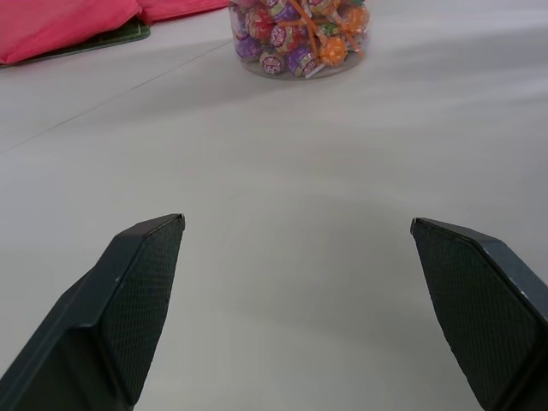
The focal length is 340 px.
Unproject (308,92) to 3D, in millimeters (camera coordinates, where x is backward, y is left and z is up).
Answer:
(-298, -31, 100)

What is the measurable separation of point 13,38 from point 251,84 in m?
0.377

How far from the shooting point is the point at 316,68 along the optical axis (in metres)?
0.310

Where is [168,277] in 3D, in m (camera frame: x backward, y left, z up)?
(-0.088, 0.027, -0.019)

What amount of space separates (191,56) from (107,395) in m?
0.412

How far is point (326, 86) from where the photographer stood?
30.3cm

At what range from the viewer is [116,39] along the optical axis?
481mm

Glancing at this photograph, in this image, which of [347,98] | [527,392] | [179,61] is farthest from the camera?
[179,61]

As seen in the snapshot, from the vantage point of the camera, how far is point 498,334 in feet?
0.212

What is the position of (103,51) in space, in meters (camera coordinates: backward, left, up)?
(-0.466, 0.237, 0.216)

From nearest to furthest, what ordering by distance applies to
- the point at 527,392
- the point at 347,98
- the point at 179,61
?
the point at 527,392, the point at 347,98, the point at 179,61

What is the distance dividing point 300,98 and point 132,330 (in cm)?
26.0

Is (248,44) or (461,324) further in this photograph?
(248,44)

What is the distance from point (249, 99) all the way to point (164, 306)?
25.0 centimetres

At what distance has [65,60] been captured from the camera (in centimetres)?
46.2

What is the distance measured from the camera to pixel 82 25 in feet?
1.470

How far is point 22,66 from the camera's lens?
464 millimetres

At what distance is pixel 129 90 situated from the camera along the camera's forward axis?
0.361 m

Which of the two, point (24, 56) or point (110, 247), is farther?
point (24, 56)

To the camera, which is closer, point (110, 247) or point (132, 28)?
point (110, 247)

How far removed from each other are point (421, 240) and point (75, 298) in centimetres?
8.5

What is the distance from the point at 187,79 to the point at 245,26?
0.084 metres

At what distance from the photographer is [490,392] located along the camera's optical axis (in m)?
0.066
